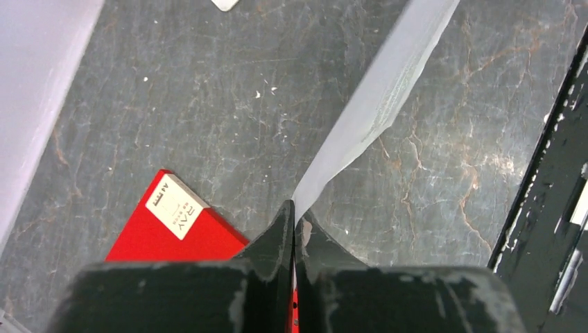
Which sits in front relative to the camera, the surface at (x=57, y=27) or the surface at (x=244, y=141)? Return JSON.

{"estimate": "surface at (x=244, y=141)"}

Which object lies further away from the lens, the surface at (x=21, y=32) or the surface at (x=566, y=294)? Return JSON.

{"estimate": "surface at (x=21, y=32)"}

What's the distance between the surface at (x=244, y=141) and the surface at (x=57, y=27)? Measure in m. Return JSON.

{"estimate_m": 0.392}

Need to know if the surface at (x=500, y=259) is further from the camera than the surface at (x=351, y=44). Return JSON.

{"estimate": false}

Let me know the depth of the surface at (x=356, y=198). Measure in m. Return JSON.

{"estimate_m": 0.384}

